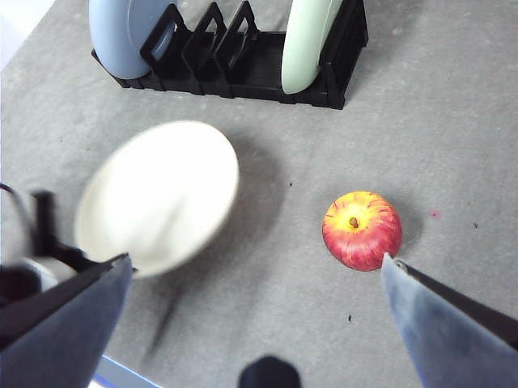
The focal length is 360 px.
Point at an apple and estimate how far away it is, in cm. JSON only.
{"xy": [362, 224], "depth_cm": 32.6}
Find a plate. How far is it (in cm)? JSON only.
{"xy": [159, 200], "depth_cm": 45.8}
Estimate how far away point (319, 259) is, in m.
0.387
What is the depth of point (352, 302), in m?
0.356
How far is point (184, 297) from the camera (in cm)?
41.8
